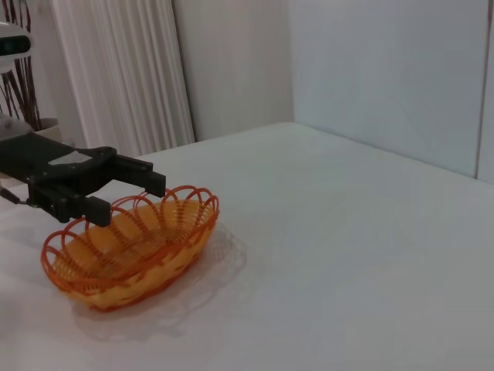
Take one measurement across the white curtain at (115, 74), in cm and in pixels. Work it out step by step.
True size ≈ 46.5 cm
Endpoints: (71, 82), (181, 63)
Size in pixels = √((181 - 71)² + (82 - 63)²) = 112 px
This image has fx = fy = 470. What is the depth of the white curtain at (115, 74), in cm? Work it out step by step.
Depth = focal length · true size / size in pixels = 470 · 46.5 / 112 = 195.1 cm
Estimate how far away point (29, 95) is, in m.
2.142
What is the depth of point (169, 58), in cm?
195.7
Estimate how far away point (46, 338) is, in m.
0.372
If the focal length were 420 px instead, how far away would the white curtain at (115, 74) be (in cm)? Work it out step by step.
Depth = focal length · true size / size in pixels = 420 · 46.5 / 112 = 174.4 cm
